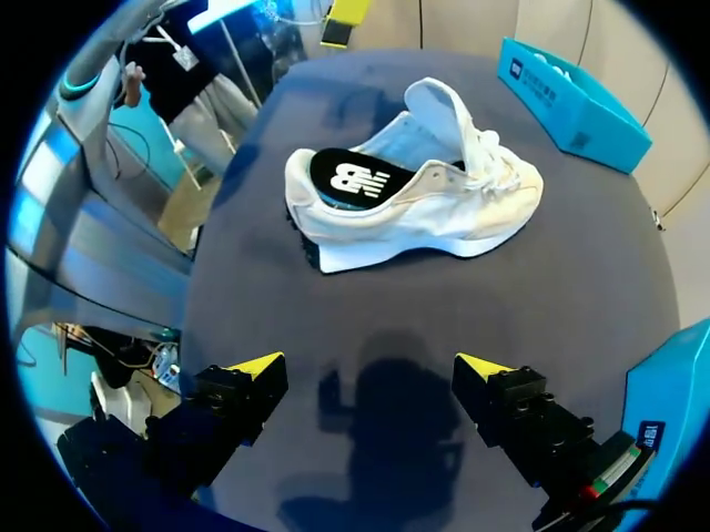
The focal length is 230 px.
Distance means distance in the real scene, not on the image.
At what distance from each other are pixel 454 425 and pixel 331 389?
0.129 metres

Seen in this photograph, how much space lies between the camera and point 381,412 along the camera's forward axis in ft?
0.646

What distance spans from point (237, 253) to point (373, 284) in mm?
190

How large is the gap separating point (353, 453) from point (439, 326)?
6.28 inches

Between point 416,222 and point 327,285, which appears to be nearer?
point 416,222

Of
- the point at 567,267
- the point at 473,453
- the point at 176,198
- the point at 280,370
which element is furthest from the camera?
the point at 176,198

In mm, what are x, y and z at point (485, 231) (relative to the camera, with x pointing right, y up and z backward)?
(108, 39, -199)

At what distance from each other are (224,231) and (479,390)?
0.359 meters

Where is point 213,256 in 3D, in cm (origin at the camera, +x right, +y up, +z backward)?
(-22.8, 2.4, -28.4)

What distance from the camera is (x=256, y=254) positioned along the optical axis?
0.274 metres

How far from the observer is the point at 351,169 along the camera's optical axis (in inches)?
7.48

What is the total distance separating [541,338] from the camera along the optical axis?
19.9cm

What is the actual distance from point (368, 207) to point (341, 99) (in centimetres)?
38.0

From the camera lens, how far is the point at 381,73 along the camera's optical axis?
431 mm

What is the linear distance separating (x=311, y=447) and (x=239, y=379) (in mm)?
190

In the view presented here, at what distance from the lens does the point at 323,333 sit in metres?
0.231

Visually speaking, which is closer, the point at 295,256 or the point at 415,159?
the point at 415,159

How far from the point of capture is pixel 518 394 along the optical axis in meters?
0.062

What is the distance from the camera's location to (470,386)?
0.085 meters

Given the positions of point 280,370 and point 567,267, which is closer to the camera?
point 280,370

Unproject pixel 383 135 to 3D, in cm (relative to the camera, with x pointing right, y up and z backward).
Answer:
(1.2, 12.8, -19.2)

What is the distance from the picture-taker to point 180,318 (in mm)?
520

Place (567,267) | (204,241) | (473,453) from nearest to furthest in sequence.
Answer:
(473,453)
(567,267)
(204,241)
